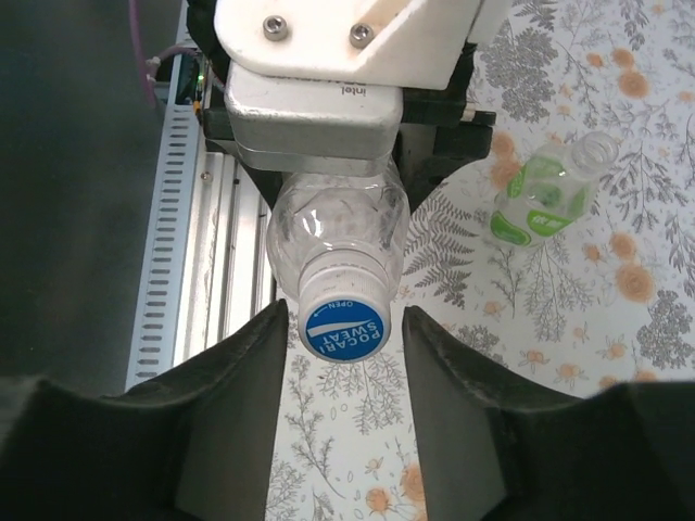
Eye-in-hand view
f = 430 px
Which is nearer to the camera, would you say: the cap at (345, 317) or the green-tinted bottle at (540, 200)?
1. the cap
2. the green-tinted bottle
1.
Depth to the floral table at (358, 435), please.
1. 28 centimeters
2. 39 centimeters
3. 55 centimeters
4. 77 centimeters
2.
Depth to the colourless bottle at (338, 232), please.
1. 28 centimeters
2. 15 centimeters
2.
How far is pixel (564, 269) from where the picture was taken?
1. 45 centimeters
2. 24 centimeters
1.
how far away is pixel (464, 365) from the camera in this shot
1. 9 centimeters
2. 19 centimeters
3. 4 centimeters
1.
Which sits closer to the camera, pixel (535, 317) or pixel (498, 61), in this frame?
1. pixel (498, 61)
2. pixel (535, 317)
2.
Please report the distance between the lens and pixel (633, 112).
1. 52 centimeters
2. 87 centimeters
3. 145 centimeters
1.
